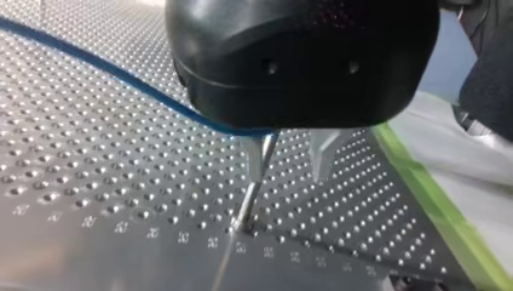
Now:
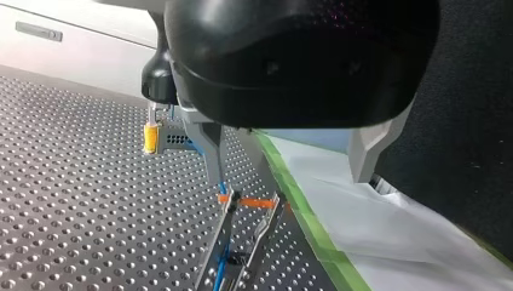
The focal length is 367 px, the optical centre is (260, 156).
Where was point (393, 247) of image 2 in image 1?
[479, 172]
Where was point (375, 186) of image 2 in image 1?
[466, 129]
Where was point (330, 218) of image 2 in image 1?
[410, 139]
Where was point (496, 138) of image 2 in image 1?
out of view
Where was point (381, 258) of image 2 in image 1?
[463, 177]
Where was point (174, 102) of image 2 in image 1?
out of view
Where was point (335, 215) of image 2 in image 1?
[416, 138]
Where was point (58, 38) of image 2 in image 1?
out of view
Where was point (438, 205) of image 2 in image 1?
out of view
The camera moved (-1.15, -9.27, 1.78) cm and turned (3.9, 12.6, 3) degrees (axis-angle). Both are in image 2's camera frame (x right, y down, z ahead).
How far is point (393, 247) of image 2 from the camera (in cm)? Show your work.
Same point in image 1: (479, 172)
Lens distortion: small
With the camera's turn undone = (479, 172) rotated by (-3.9, -12.6, -3) degrees = (383, 186)
Shift in y = 186 - 247 = -61 px
Pixels from centre = 186 - 156 = 30 px
Depth = (focal length × move down - pixels from centre × move ahead) / shift = (367 × (-9.27) - 30 × 1.78) / (-61) = (-3402.09 - 53.4) / (-61) = -3455.49 / (-61) = 56.6 cm
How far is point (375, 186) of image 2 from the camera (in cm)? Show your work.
Same point in image 1: (466, 129)
Lens distortion: small
With the camera's turn undone = (466, 129) rotated by (-3.9, -12.6, -3) degrees = (369, 148)
Shift in y = 148 - 186 = -38 px
Pixels from centre = 148 - 156 = -8 px
Depth = (focal length × move down - pixels from centre × move ahead) / shift = (367 × (-9.27) - (-8) × 1.78) / (-38) = (-3402.09 - (-14.24)) / (-38) = -3387.85 / (-38) = 89.2 cm
